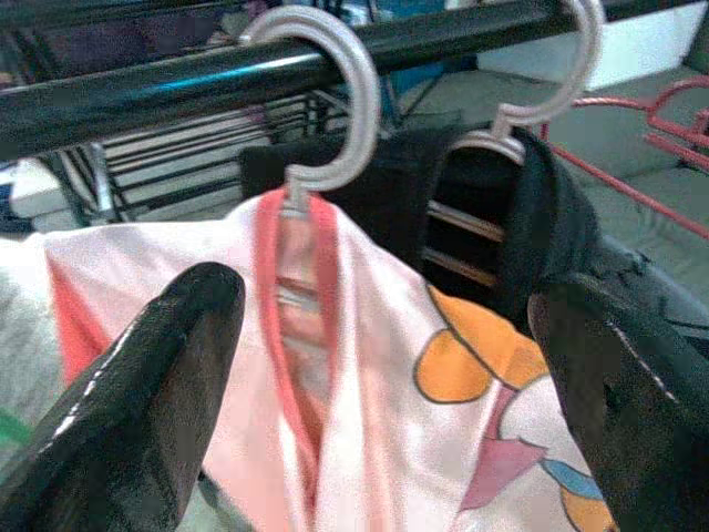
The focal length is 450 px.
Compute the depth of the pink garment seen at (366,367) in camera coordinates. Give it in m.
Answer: I'd say 0.190 meters.
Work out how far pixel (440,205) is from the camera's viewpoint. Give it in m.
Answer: Roughly 0.255 meters.
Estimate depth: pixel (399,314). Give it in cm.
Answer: About 18.2 centimeters from the camera.
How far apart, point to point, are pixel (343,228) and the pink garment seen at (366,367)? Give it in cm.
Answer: Roughly 6.0 centimeters.
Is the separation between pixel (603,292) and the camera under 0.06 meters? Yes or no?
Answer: No.
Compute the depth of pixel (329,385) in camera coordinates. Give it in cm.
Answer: 19.2 centimeters.
